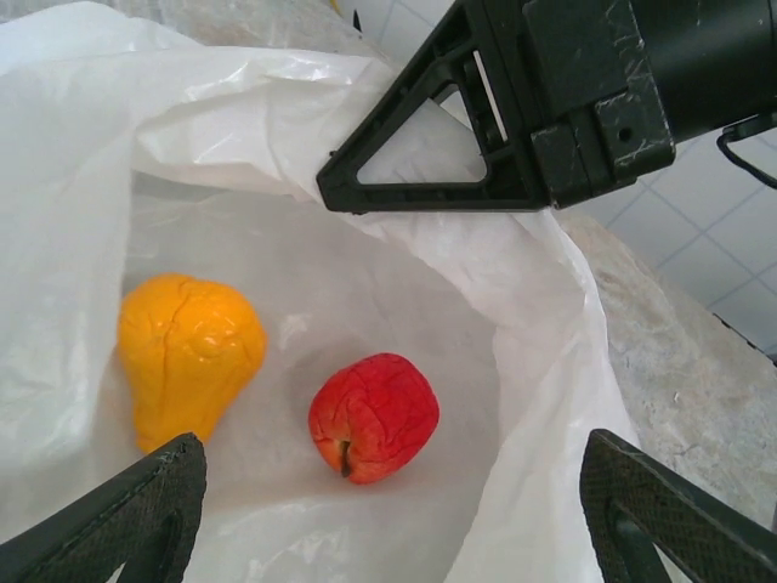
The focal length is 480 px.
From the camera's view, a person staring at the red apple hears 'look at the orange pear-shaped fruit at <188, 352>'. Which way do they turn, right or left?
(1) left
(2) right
(1) left

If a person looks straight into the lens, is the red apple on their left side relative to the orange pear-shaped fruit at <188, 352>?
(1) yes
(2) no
(1) yes

